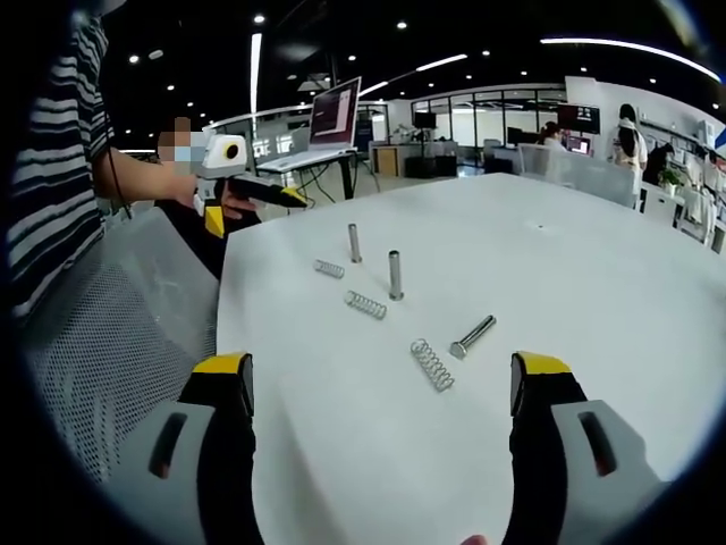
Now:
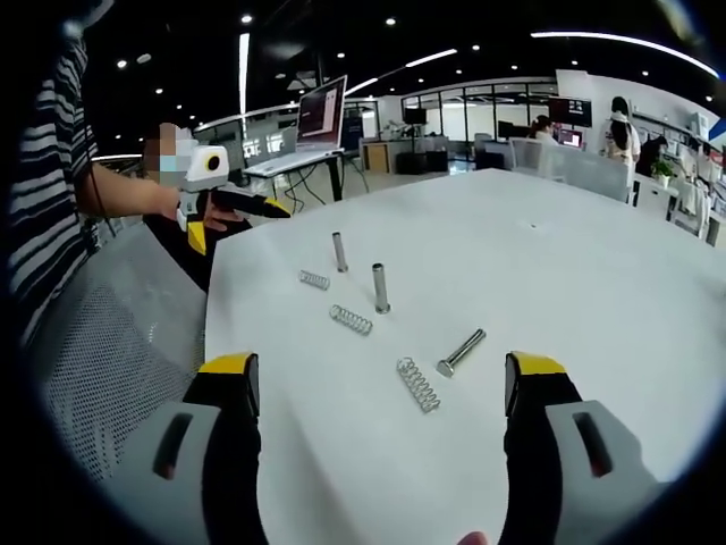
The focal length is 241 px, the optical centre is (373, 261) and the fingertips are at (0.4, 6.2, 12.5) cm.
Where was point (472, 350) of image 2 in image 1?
[484, 334]
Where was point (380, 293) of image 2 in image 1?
[395, 281]
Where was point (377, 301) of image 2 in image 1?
[391, 289]
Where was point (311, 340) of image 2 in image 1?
[326, 323]
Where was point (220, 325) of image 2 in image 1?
[232, 311]
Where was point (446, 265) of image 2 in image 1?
[457, 258]
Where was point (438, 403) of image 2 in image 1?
[452, 382]
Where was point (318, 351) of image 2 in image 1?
[333, 334]
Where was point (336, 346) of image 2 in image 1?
[351, 329]
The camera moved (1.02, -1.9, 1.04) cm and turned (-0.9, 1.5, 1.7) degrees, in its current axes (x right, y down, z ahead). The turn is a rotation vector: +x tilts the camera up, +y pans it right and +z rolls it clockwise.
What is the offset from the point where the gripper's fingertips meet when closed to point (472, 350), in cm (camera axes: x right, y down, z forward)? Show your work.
In image 1: (484, 334)
Lens distortion: too large to triangulate
Depth by eye ~ 20.7 cm
Right of the camera ~ 9.5 cm
Down from the camera ~ 8.5 cm
From the fingertips = (right, down, depth) - fingertips = (9.5, 8.5, 20.7) - (0.4, 6.2, 12.5) = (9.1, 2.3, 8.2) cm
Between the fingers? no
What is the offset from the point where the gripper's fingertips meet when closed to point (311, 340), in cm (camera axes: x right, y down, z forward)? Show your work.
In image 1: (326, 323)
Lens distortion: too large to triangulate
Depth by eye ~ 24.4 cm
Right of the camera ~ -6.7 cm
Down from the camera ~ 8.4 cm
From the fingertips = (right, down, depth) - fingertips = (-6.7, 8.4, 24.4) - (0.4, 6.2, 12.5) = (-7.1, 2.2, 11.9) cm
Between the fingers? no
